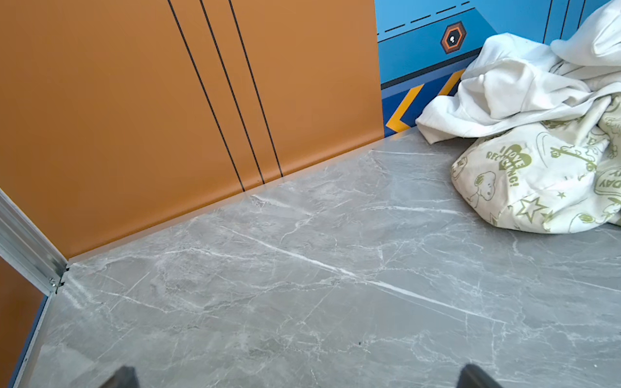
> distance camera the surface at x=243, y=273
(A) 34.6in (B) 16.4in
B
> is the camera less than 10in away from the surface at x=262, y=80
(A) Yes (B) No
B
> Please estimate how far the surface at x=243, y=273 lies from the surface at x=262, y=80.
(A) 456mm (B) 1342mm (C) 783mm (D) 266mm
D
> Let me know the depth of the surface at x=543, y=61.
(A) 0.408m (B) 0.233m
A
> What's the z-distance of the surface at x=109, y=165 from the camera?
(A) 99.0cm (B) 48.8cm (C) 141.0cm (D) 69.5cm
B
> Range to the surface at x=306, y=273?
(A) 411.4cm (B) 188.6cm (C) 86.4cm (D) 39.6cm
D
